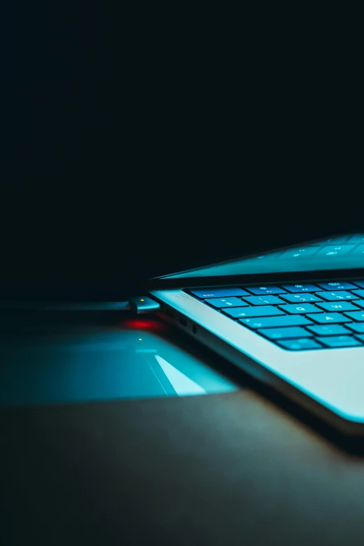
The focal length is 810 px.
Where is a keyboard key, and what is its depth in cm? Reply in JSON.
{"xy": [276, 321], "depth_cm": 31.1}
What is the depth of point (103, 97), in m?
0.369
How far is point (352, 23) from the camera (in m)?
0.399
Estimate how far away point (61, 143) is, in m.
0.366
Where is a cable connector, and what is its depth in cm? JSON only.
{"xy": [143, 305], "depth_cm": 34.6}
